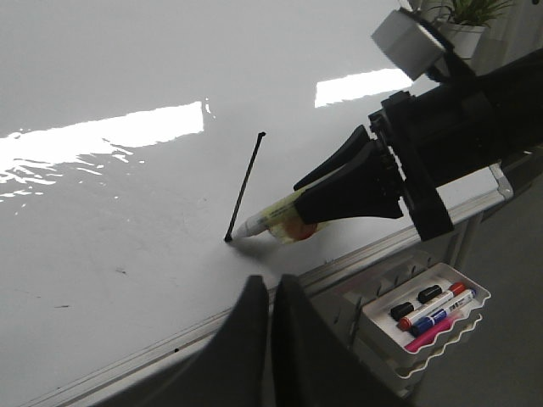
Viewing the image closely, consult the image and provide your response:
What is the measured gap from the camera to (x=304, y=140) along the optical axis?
0.421m

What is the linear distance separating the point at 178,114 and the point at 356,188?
6.58 inches

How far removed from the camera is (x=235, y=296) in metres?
0.326

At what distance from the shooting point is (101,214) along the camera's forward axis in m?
0.298

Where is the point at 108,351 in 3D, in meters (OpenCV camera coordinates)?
(-0.105, 0.105, 0.270)

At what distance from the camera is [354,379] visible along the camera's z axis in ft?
0.222

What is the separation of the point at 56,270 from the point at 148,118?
137 mm

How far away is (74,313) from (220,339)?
8.98 inches

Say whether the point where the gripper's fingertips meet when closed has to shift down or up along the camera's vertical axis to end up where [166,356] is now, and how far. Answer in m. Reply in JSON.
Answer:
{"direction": "down", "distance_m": 0.082}

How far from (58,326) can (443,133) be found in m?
0.268

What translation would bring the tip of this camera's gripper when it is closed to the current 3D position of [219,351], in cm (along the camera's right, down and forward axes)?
(-0.9, -0.4, -4.1)

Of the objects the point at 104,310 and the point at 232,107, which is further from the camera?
the point at 232,107

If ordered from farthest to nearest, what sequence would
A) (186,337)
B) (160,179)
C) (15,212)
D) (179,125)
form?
(179,125), (160,179), (186,337), (15,212)

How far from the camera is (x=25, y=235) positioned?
27.1 cm

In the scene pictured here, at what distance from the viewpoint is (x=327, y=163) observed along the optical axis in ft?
1.117

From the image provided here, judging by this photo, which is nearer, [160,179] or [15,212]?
[15,212]

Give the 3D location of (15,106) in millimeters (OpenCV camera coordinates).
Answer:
(-180, -56, 296)

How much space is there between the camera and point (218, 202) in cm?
34.8

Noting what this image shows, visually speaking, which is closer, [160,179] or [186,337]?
[186,337]

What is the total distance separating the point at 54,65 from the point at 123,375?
0.229 meters

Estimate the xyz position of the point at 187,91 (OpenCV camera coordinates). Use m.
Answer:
(-0.075, -0.085, 0.373)

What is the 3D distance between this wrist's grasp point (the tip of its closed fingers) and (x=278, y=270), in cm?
23.9

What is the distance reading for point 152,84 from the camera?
1.174ft

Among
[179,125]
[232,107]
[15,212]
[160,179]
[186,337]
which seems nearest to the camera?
[15,212]

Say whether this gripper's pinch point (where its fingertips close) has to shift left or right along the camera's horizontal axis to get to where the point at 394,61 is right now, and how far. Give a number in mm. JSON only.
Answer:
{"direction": "right", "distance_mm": 74}

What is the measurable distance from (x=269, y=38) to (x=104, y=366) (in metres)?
0.342

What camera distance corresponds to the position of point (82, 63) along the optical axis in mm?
333
